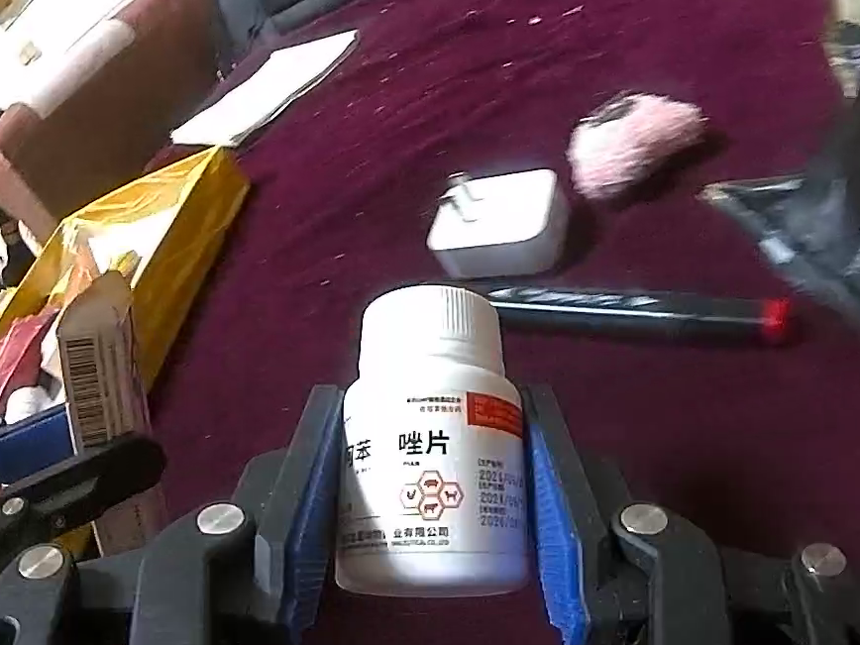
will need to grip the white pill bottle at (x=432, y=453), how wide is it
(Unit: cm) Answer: 3.1 centimeters
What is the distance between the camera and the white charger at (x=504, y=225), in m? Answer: 0.235 meters
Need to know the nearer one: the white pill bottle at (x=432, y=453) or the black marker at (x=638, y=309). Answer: the white pill bottle
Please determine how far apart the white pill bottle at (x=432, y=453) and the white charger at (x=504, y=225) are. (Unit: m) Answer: 0.149 meters
